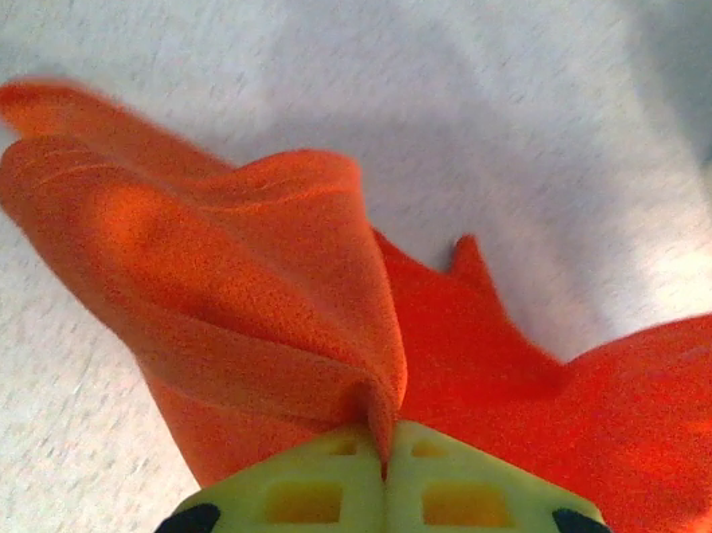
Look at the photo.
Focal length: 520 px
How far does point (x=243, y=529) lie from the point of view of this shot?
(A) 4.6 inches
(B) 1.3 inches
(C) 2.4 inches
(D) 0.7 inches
C
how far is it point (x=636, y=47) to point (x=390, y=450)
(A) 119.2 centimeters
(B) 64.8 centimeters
B
